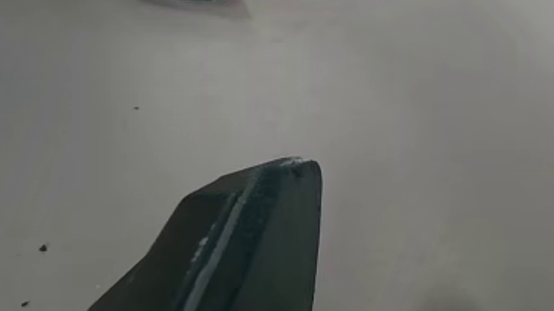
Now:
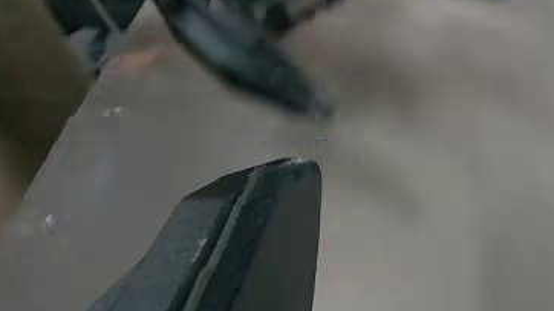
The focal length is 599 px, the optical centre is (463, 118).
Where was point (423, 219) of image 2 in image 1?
[302, 30]
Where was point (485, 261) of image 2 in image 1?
[371, 47]
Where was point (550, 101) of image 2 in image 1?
out of view
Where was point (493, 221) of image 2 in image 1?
[366, 22]
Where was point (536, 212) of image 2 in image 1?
[400, 12]
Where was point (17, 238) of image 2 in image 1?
out of view
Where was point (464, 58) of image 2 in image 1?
out of view
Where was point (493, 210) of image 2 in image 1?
[363, 16]
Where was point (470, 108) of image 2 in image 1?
out of view
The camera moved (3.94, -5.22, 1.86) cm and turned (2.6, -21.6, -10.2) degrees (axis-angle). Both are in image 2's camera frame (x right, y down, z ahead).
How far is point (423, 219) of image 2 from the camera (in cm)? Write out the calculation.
In image 1: (302, 30)
Lens distortion: small
Corrected for the turn = (302, 30) rotated by (-2.6, 21.6, 10.2) degrees = (546, 53)
Shift in y = 53 - 219 = -166 px
Pixels from centre = 53 - 118 = -65 px
Depth = (focal length · move down - pixels from centre · move ahead) / shift = (599 · (-5.22) - (-65) · 1.86) / (-166) = (-3126.78 - (-120.9)) / (-166) = -3005.88 / (-166) = 18.1 cm
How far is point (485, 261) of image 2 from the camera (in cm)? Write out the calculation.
In image 1: (371, 47)
Lens distortion: small
Corrected for the turn = (371, 47) rotated by (-2.6, 21.6, 10.2) degrees = (611, 79)
Shift in y = 79 - 261 = -182 px
Pixels from centre = 79 - 118 = -39 px
Depth = (focal length · move down - pixels from centre · move ahead) / shift = (599 · (-5.22) - (-39) · 1.86) / (-182) = (-3126.78 - (-72.54)) / (-182) = -3054.24 / (-182) = 16.8 cm
